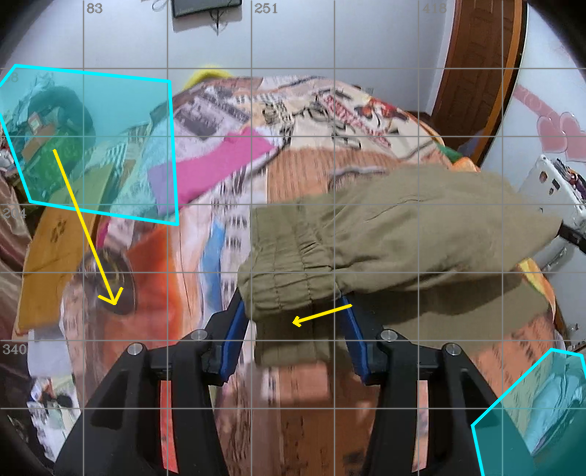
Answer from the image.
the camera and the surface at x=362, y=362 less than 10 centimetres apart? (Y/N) Y
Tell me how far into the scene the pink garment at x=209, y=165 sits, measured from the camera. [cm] ~41.5 centimetres
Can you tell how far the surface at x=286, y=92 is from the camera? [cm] ~59.4 centimetres
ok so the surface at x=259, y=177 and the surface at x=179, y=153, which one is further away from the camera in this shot the surface at x=179, y=153
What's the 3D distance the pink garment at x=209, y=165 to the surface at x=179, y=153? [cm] ~12.3 centimetres
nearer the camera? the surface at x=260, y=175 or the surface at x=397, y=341 the surface at x=397, y=341
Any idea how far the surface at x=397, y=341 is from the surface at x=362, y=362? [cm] ~1.5 centimetres
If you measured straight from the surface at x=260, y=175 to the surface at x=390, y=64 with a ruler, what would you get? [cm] ~191.7 centimetres
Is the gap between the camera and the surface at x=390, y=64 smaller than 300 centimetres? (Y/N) Y
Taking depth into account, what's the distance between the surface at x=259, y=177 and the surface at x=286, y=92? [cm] ~42.9 centimetres
